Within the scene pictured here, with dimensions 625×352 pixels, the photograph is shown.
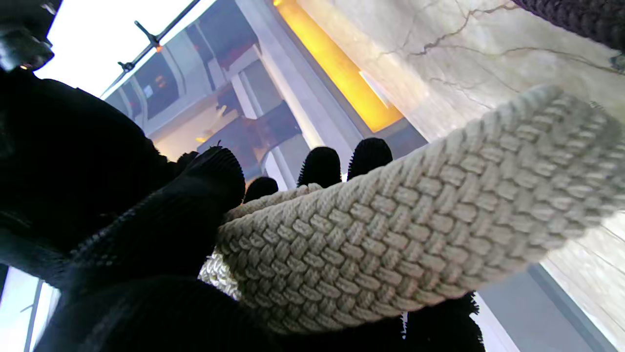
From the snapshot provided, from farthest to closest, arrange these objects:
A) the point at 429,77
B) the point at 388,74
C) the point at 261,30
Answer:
the point at 261,30 → the point at 388,74 → the point at 429,77

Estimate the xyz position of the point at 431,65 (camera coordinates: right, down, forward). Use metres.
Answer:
(0.134, -0.127, 0.284)

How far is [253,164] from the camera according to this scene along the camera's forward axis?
574 mm

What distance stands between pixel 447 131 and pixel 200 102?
2.135ft

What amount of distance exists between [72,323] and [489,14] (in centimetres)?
24.3

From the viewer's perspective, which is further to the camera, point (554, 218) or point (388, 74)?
point (388, 74)

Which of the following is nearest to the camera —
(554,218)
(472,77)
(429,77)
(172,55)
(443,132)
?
(554,218)

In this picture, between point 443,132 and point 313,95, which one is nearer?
point 443,132

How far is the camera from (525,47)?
16.2 cm

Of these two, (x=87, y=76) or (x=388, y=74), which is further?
(x=87, y=76)

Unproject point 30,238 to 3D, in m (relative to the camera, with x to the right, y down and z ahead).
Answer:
(-0.121, 0.024, 0.115)

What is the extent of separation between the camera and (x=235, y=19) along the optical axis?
82.5cm

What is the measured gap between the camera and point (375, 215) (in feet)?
0.212

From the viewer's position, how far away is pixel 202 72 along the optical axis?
0.816 meters

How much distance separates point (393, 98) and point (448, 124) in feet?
0.578

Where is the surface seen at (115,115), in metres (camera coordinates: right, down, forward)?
(-0.117, -0.043, 0.163)

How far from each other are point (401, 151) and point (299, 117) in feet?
0.767

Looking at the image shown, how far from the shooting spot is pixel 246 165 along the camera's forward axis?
57.8 centimetres

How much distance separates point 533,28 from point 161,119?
2.835 ft

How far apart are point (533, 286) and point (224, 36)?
93.5 centimetres

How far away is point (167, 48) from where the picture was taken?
35.67 inches

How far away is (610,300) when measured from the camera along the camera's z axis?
0.238 meters

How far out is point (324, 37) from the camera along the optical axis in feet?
2.208
